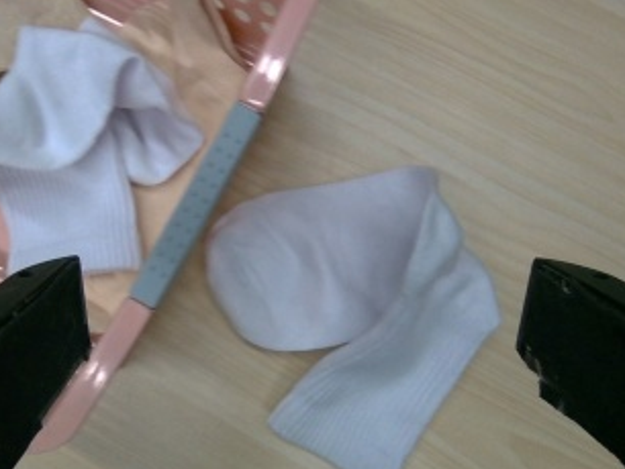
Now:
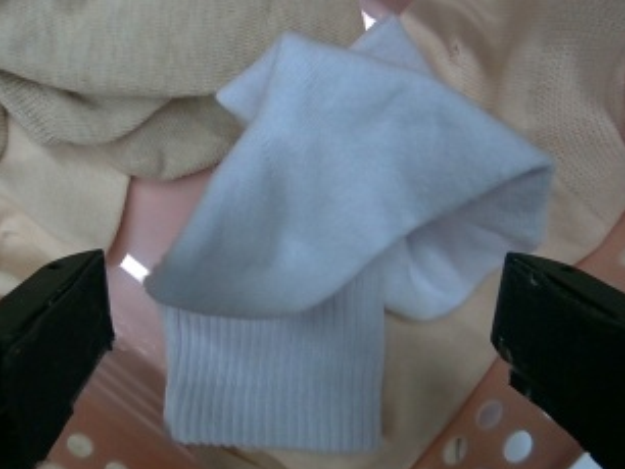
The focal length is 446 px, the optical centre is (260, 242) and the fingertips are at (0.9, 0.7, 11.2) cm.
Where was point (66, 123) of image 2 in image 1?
out of view
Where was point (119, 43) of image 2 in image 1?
out of view
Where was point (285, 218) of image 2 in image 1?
[42, 117]
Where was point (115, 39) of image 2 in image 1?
out of view
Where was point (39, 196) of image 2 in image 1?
out of view
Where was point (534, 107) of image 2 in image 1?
[189, 53]
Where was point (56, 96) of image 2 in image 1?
out of view
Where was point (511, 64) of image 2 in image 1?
[174, 35]
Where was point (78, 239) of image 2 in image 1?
out of view
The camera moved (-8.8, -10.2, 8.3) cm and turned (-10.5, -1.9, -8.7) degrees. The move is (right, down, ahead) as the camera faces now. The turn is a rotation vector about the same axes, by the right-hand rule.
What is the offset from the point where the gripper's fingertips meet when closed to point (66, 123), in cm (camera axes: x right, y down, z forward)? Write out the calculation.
Match in image 1: out of view, so can't triangulate
Depth by eye ≈ 12.9 cm
Right of the camera = (x - centre x) · depth / focal length = (66 - 260) · 12.9 / 446 = -5.6 cm
Down from the camera = (y - centre y) · depth / focal length = (123 - 242) · 12.9 / 446 = -3.4 cm
Offset = (right, down, depth) - fingertips = (-5.6, -3.4, 12.9) - (0.9, 0.7, 11.2) = (-6.5, -4.1, 1.7) cm
Between the fingers? no
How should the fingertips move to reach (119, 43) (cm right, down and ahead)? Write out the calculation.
Match in image 1: out of view, so can't triangulate
Depth by eye ≈ 11.8 cm
Right of the camera = (x - centre x) · depth / focal length = (119 - 260) · 11.8 / 446 = -3.7 cm
Down from the camera = (y - centre y) · depth / focal length = (43 - 242) · 11.8 / 446 = -5.3 cm
Offset = (right, down, depth) - fingertips = (-3.7, -5.3, 11.8) - (0.9, 0.7, 11.2) = (-4.6, -6.0, 0.6) cm
Between the fingers? no
